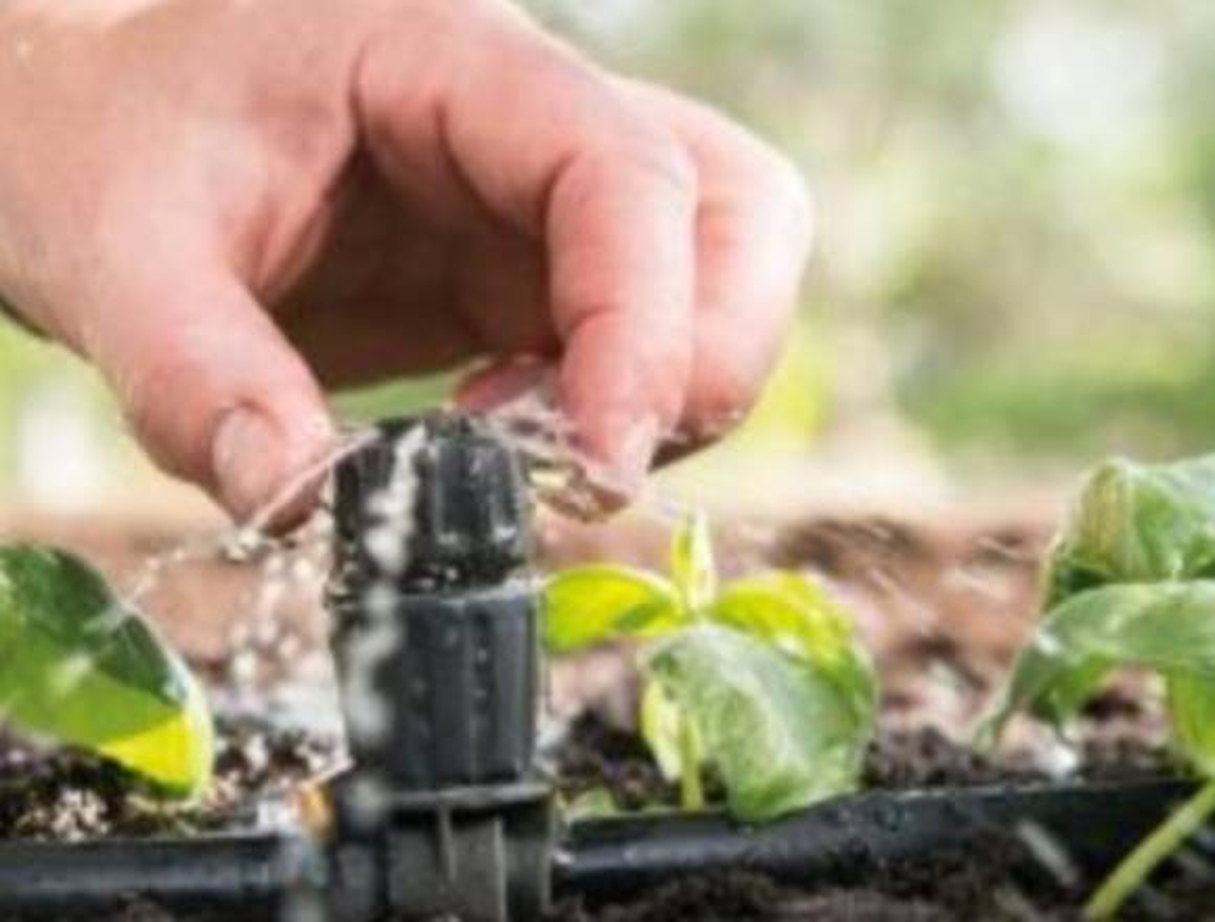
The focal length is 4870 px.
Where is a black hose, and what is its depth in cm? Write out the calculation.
Location: (870, 837)
Opposite edges: (556, 868), (1190, 786)
Apparent size = √((1190 − 556)² + (868 − 786)²) = 639 px
Physical size ≈ 11.4 cm
Depth = focal length × physical size ÷ apparent size = 4870 × 11.4 ÷ 639 = 86.9 cm
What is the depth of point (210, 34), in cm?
98.6
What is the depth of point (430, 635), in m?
0.819
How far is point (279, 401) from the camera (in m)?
0.889
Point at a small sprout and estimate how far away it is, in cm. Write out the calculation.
Location: (730, 675)
Opposite edges: (566, 571), (859, 767)
Apparent size = √((859 − 566)² + (767 − 571)²) = 353 px
Physical size ≈ 6.4 cm
Depth = focal length × physical size ÷ apparent size = 4870 × 6.4 ÷ 353 = 88.3 cm
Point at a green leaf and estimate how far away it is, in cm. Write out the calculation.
Location: (761, 719)
Opposite edges: (665, 638), (847, 791)
Apparent size = √((847 − 665)² + (791 − 638)²) = 238 px
Physical size ≈ 4.2 cm
Depth = focal length × physical size ÷ apparent size = 4870 × 4.2 ÷ 238 = 85.9 cm
